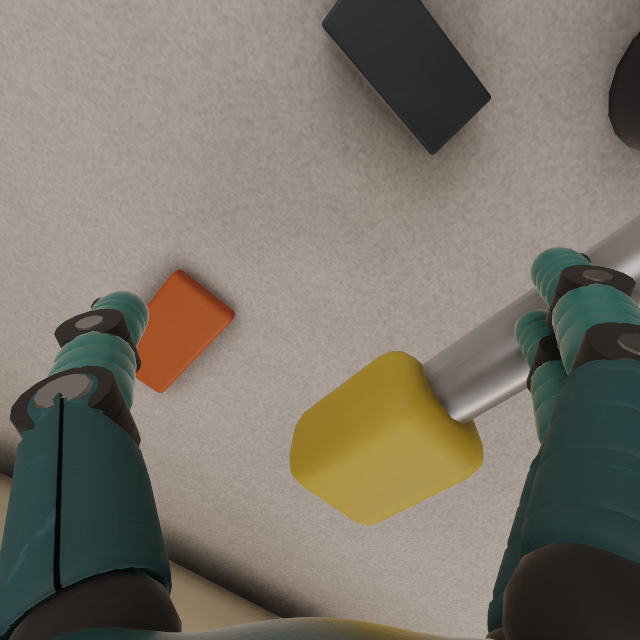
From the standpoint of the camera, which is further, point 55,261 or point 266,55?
point 55,261

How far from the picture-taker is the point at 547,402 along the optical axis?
0.303ft

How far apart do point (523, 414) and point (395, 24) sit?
320 mm

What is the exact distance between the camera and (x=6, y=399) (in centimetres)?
38.8

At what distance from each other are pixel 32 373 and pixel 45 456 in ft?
1.276

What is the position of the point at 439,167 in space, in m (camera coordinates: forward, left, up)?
(0.239, -0.079, 0.101)

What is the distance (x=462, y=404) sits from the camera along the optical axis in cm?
16.7

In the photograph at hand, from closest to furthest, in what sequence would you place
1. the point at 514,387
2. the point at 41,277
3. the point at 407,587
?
1. the point at 514,387
2. the point at 41,277
3. the point at 407,587

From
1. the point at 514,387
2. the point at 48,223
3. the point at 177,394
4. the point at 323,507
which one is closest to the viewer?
the point at 514,387

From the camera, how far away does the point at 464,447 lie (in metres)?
0.170

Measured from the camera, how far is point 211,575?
540 millimetres

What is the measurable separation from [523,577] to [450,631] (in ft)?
2.344

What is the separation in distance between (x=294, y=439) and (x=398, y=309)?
141 mm

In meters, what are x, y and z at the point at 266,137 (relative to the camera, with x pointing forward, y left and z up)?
(0.239, 0.035, 0.121)

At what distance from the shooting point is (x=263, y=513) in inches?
17.71

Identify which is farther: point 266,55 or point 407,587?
point 407,587

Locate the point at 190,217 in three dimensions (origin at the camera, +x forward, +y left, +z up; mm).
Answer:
(271, 97, 77)

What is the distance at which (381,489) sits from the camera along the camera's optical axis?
7.19 inches

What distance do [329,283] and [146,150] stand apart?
0.159 meters

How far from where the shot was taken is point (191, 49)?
0.219 metres

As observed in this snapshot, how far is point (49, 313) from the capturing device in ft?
1.071

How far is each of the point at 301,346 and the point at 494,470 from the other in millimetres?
245

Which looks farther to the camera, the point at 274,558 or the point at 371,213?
the point at 274,558
